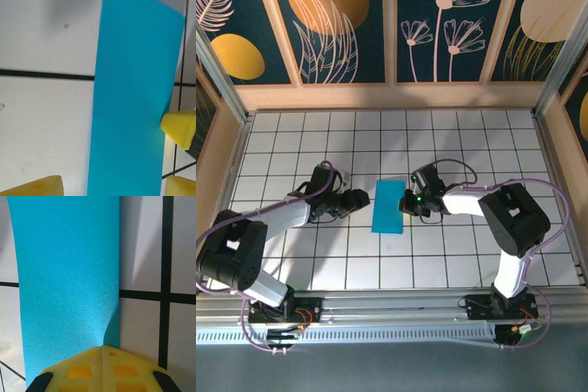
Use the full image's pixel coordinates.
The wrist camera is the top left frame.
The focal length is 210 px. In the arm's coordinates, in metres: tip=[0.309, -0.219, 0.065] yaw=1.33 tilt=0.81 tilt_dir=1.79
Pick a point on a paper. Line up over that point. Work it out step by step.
Paper: pixel (135, 114)
Spot straight below the gripper: (52, 154)
Offset right in the image ≈ 0.078 m
Offset up in the image ≈ 0.018 m
Image right, in the arm's axes = (cos(yaw), sin(yaw)) = (cos(1.33), sin(1.33)) = (0.238, 0.971)
Image up, in the arm's axes = (-sin(yaw), cos(yaw)) = (-0.971, 0.238)
Move = offset right × image right + offset up × image up = 0.078 × (0.238, 0.971) + 0.018 × (-0.971, 0.238) = (0.001, 0.080) m
New position = tip + move = (0.309, -0.219) + (0.001, 0.080) = (0.310, -0.139) m
Distance to move = √(0.001² + 0.080²) = 0.080 m
Already lined up (within 0.02 m)? 0.080 ≥ 0.02, so no
